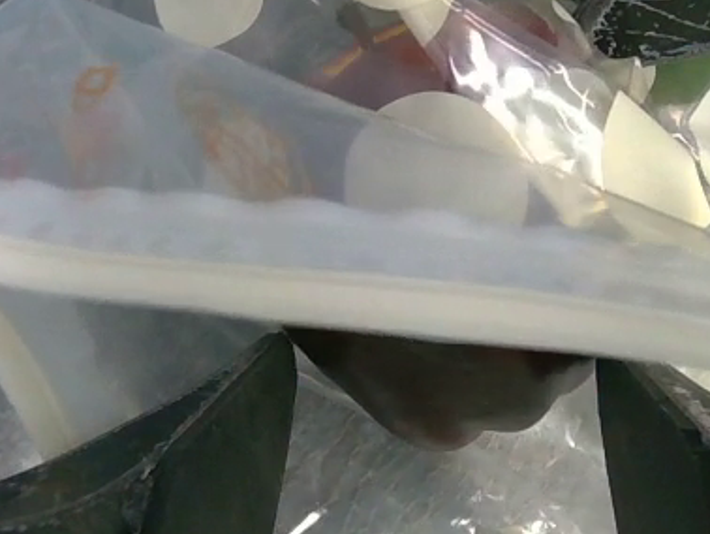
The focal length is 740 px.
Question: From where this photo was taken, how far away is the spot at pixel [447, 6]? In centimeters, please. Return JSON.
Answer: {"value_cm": 11.5}

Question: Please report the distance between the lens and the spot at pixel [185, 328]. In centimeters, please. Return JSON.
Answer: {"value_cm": 17.4}

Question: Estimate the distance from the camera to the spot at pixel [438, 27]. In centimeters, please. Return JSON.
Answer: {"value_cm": 11.6}

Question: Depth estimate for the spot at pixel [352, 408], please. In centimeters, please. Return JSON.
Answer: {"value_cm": 18.1}

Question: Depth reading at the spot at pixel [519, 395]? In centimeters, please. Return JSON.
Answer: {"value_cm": 13.1}

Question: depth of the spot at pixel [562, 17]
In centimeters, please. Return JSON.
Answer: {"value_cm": 13.0}

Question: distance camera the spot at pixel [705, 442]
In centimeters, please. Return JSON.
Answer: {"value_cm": 8.5}

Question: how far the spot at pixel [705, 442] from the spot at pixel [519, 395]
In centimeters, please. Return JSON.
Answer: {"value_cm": 4.8}

